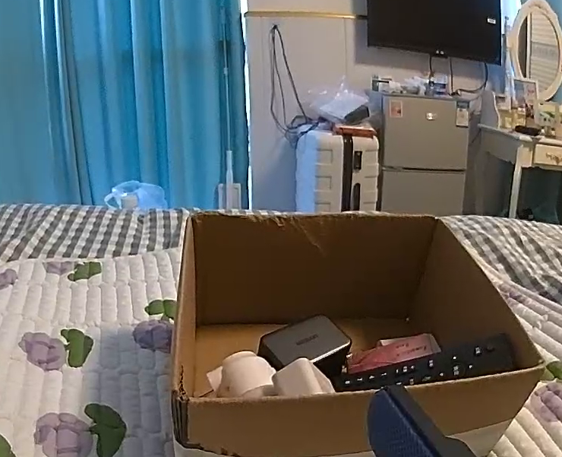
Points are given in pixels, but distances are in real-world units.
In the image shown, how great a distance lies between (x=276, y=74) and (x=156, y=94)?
0.584 metres

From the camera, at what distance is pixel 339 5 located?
2.031 m

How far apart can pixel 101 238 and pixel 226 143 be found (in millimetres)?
1785

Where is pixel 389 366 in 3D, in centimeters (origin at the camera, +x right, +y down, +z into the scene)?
(7.9, 9.4, 31.3)

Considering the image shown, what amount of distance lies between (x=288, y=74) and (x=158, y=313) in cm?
188.8

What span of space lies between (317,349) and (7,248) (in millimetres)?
364

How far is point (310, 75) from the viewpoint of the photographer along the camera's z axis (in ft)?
6.965

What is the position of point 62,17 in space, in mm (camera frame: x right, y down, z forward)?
(-993, -1040, 1913)

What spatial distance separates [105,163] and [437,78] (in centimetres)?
170.2

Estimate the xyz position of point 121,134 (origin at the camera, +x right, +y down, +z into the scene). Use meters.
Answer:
(-0.767, -0.472, 2.175)

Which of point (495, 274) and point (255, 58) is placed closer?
point (495, 274)

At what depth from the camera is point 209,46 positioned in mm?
2116

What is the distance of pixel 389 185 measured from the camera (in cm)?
189.5

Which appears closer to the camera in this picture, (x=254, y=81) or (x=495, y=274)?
(x=495, y=274)

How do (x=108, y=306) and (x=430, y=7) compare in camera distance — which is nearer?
(x=108, y=306)

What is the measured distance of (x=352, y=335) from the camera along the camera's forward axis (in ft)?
1.337

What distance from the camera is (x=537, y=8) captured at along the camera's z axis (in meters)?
1.954

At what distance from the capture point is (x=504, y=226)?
2.042 ft

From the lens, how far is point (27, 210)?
581mm

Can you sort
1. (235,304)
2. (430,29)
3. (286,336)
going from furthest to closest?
(430,29)
(235,304)
(286,336)

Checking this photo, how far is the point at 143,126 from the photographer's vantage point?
2.176 m

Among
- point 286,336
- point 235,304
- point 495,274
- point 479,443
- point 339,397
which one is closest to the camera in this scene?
point 339,397

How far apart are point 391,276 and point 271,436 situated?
23.4cm
